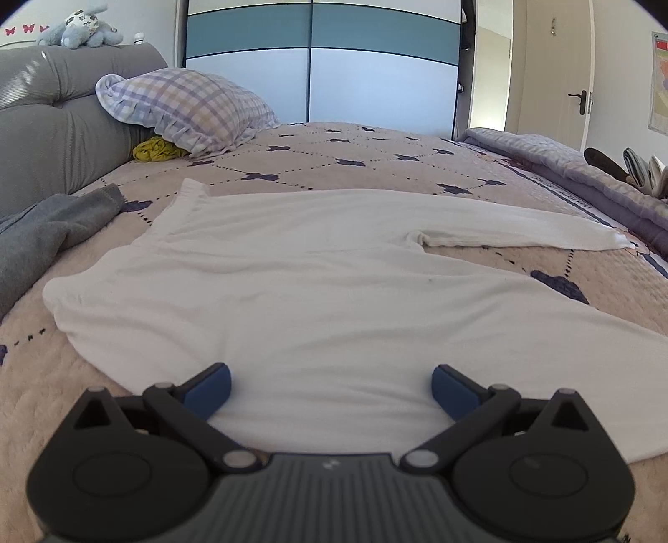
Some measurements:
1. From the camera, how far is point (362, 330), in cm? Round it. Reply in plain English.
From the viewpoint of this photo, point (362, 330) is 17 cm away.
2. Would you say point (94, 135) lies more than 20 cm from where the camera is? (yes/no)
yes
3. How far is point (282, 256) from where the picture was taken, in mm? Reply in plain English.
Looking through the camera, point (282, 256) is about 232 mm away.
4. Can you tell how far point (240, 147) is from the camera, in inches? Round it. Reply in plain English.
Point (240, 147) appears at a camera distance of 29 in.
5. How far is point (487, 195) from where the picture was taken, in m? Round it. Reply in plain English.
Point (487, 195) sits 0.47 m from the camera.
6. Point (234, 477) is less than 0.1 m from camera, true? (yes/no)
yes
